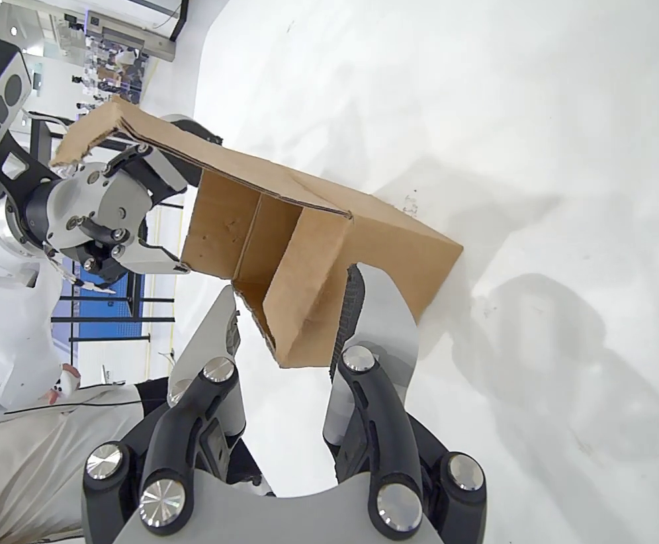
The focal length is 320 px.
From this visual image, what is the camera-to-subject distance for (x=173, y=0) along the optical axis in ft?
10.502

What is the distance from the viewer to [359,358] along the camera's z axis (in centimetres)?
8.1

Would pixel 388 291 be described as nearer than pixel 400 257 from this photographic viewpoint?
Yes

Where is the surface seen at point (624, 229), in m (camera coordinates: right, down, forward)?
(0.106, -0.015, 0.116)

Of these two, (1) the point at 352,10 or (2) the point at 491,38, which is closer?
(2) the point at 491,38

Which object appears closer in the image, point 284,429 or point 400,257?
point 400,257

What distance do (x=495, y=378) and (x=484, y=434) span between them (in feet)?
0.091

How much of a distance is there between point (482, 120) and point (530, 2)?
0.180 ft

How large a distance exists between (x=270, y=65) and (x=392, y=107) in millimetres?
223

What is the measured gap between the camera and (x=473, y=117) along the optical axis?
16.5 cm

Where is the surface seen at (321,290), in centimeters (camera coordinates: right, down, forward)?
(-0.5, 0.8, 12.8)

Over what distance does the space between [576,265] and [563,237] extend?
0.040 feet

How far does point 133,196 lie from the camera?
0.723ft

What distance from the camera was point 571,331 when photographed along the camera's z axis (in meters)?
0.126

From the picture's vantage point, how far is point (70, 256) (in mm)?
202

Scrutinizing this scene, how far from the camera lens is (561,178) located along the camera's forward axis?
0.437 ft

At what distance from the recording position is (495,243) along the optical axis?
15.3 cm

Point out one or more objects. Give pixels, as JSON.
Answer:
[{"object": "carton", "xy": [300, 304]}]
